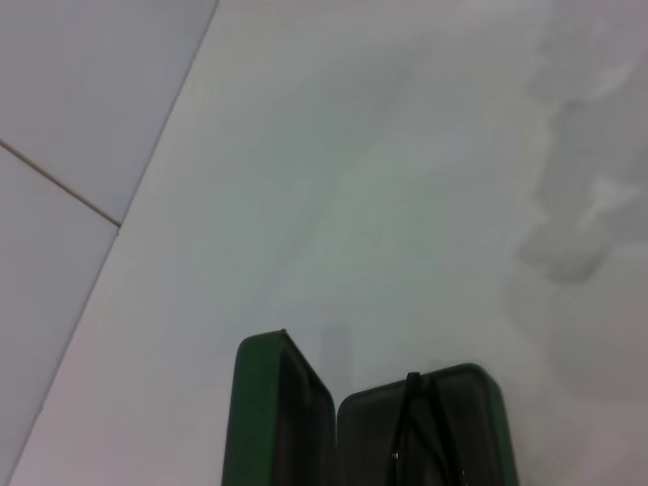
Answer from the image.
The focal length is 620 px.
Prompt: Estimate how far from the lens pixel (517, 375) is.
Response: Approximately 8.7 inches.

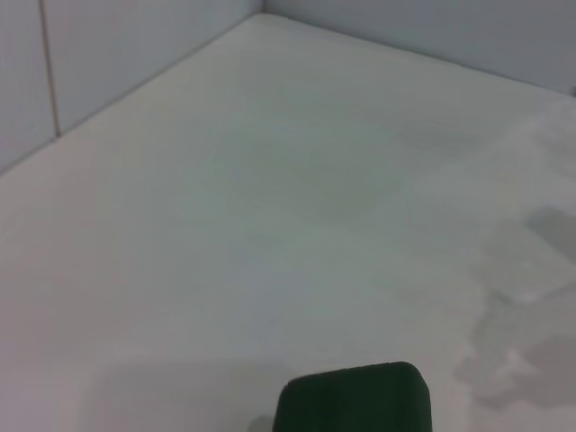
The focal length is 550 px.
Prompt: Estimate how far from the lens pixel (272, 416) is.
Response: Approximately 10.0 inches.

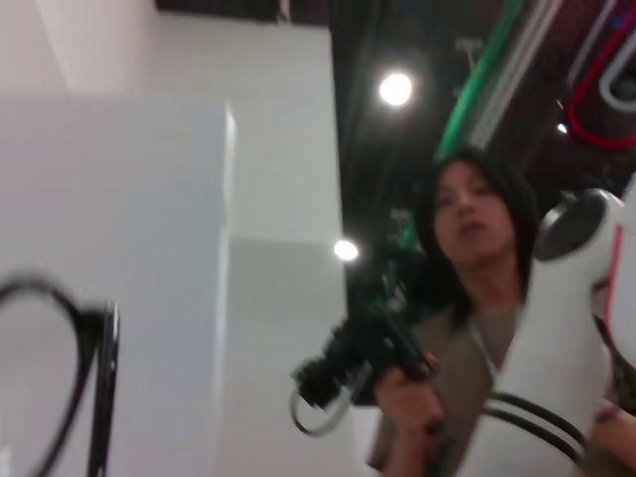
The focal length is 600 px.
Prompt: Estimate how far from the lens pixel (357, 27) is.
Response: Approximately 136.4 inches.

